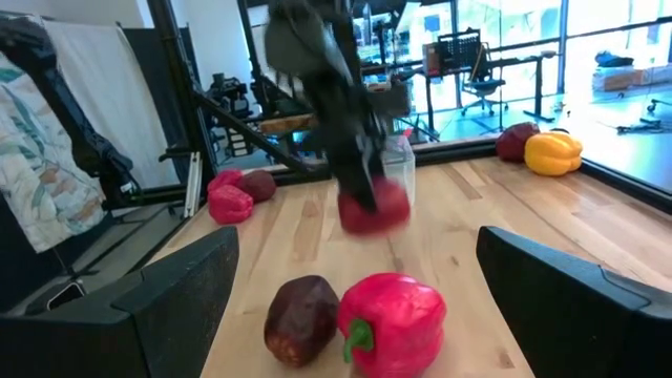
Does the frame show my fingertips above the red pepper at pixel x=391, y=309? Yes.
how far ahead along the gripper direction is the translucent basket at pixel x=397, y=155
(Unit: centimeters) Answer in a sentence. Measured along the approach axis, the fingertips are short of the translucent basket at pixel x=397, y=155 by 42.0 centimeters.
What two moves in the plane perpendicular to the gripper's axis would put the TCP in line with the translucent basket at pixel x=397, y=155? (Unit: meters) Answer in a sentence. To line the gripper up with the translucent basket at pixel x=397, y=155 in its own frame, it should move 0.084 meters right and 0.081 meters down.
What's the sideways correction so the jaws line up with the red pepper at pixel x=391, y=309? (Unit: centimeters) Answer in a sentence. The TCP must translate sideways to align with the red pepper at pixel x=391, y=309, by 2.9 centimeters right.
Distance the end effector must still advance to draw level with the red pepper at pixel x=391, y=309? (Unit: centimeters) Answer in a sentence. The remaining forward travel before the fingers are even with the red pepper at pixel x=391, y=309 is 10.4 centimeters.
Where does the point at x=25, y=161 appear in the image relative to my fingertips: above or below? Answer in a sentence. The point at x=25, y=161 appears above the fingertips in the image.
